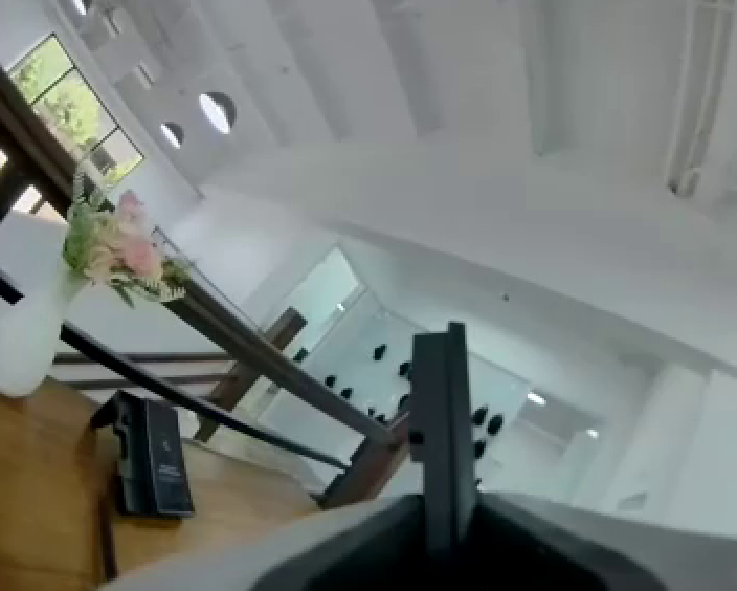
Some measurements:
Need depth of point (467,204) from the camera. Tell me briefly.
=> Estimated at 2.68 m.
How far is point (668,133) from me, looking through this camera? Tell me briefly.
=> It's 1.90 m away.
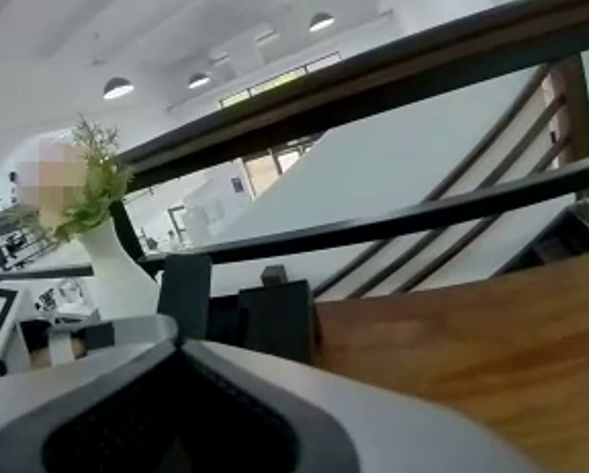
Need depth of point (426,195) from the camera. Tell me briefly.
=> Estimated at 1.77 m.
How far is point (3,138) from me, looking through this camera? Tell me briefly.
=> It's 3.61 m away.
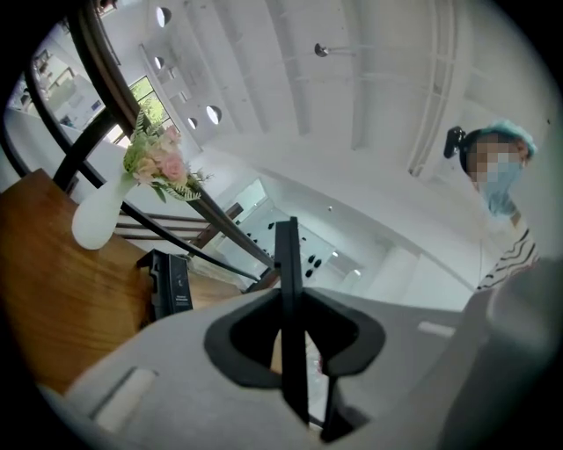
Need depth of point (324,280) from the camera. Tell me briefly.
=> Estimated at 4.10 m.
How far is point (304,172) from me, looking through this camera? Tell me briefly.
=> It's 2.48 m away.
